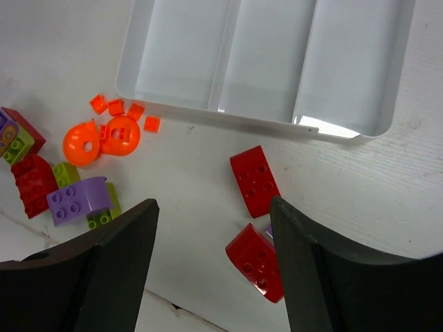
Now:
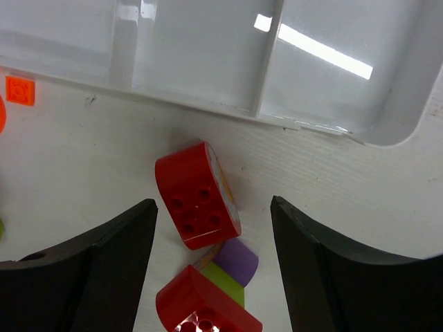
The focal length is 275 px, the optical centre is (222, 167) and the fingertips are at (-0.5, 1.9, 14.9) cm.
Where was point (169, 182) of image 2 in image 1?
[239, 163]
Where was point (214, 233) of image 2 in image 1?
[268, 198]
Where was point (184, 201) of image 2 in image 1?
[248, 173]
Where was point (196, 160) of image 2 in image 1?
[256, 152]
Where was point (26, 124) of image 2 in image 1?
[150, 144]
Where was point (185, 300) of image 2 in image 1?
[247, 243]
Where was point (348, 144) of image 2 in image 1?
[358, 149]
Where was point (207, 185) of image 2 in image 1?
[263, 163]
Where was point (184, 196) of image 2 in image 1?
[248, 170]
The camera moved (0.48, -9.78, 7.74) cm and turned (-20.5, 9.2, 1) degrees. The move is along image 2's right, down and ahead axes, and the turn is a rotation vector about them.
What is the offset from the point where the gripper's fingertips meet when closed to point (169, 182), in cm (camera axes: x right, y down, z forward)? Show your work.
In image 1: (239, 163)
Lens distortion: small
With the camera's turn undone = (239, 163) rotated by (20.5, -9.2, -1) degrees = (193, 59)
Disparity in y = 59 − 182 = -123 px
Pixels from centre = 59 − 167 = -108 px
Depth = (focal length × move down − pixels from centre × move ahead) ÷ disparity = (275 × (-9.78) − (-108) × 7.74) ÷ (-123) = (-2689.5 − (-835.92)) ÷ (-123) = -1853.58 ÷ (-123) = 15.1 cm
Right of the camera = (x − centre x) × depth ÷ focal length = (169 − 222) × 15.1 ÷ 275 = -2.9 cm
Down from the camera = (y − centre y) × depth ÷ focal length = (182 − 167) × 15.1 ÷ 275 = 0.8 cm
Offset = (right, down, depth) − fingertips = (-2.9, 0.8, 15.1) − (-0.5, 1.9, 14.9) = (-2.4, -1.1, 0.2) cm
Between the fingers? maybe
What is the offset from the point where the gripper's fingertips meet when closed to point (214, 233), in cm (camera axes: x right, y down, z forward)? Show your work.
In image 1: (268, 198)
Lens distortion: small
With the camera's turn undone = (268, 198) rotated by (20.5, -9.2, -1) degrees = (223, 98)
Disparity in y = 98 − 233 = -135 px
Pixels from centre = 98 − 167 = -69 px
Depth = (focal length × move down − pixels from centre × move ahead) ÷ disparity = (275 × (-9.78) − (-69) × 7.74) ÷ (-135) = (-2689.5 − (-534.06)) ÷ (-135) = -2155.44 ÷ (-135) = 16.0 cm
Right of the camera = (x − centre x) × depth ÷ focal length = (214 − 222) × 16.0 ÷ 275 = -0.5 cm
Down from the camera = (y − centre y) × depth ÷ focal length = (233 − 167) × 16.0 ÷ 275 = 3.8 cm
Offset = (right, down, depth) − fingertips = (-0.5, 3.8, 16.0) − (-0.5, 1.9, 14.9) = (0.0, 1.9, 1.1) cm
Between the fingers? no
